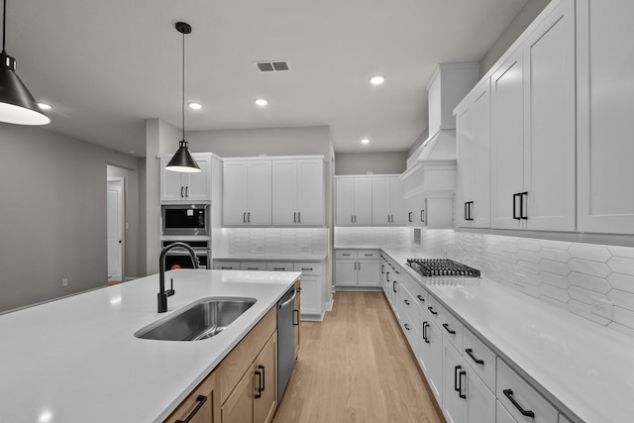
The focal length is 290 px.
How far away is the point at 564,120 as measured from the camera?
1.27 meters

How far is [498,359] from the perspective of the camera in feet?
4.12

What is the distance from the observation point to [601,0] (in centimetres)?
107

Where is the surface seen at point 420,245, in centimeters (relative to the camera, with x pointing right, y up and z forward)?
(185, -60, 525)

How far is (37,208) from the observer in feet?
15.5

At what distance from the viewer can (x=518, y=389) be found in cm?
111

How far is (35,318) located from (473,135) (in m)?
2.95

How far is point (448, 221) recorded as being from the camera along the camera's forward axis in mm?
2902

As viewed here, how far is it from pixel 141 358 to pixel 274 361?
1.13m

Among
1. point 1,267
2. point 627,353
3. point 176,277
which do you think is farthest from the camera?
point 1,267

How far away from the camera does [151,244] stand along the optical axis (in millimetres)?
4305

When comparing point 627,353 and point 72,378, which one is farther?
point 627,353

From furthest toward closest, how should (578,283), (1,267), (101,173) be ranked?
(101,173), (1,267), (578,283)

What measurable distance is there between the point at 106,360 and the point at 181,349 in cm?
24

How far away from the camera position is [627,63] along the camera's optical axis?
38.4 inches

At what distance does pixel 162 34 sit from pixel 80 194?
453 centimetres

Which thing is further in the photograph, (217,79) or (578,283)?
(217,79)

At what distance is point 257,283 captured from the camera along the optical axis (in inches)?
89.4

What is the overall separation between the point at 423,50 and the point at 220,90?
2229 millimetres

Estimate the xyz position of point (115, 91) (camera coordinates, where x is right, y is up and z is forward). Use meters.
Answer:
(-2.37, 1.41, 3.45)

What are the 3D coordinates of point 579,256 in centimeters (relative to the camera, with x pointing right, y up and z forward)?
(141, -24, 158)

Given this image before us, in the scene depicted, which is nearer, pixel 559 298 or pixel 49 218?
pixel 559 298

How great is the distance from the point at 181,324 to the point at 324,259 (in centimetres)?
273
